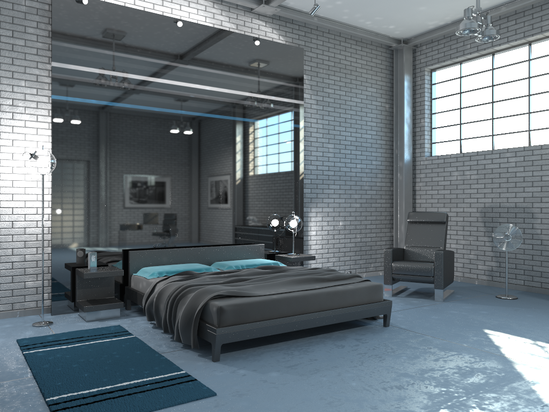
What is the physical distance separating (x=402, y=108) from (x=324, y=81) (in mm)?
1607

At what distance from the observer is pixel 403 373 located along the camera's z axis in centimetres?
336

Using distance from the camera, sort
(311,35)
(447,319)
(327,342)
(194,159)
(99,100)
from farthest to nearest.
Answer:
(311,35)
(194,159)
(99,100)
(447,319)
(327,342)

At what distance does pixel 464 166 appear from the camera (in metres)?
7.39

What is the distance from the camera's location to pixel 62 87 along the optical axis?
5.15 meters

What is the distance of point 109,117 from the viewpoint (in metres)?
5.42

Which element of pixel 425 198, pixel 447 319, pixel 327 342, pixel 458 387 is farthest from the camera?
pixel 425 198

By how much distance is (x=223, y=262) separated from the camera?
229 inches

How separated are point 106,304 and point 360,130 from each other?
191 inches

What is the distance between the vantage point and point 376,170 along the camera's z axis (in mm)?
8047

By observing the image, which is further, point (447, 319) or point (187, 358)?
point (447, 319)

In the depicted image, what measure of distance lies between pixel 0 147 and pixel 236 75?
2958 mm

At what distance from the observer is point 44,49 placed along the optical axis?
519 centimetres

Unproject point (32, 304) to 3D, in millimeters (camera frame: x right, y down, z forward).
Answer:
(-2605, 1065, 5117)

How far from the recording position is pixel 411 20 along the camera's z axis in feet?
23.7

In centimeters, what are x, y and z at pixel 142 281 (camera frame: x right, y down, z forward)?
(-141, 81, 508)

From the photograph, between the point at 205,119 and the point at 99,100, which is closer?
the point at 99,100

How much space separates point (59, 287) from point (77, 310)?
326 mm

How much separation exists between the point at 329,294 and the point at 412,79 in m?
5.30

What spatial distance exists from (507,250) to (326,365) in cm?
365

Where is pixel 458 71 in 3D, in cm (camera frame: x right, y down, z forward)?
(298, -217, 769)

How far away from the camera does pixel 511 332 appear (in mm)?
4444

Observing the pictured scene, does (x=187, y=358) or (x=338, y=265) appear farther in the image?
(x=338, y=265)
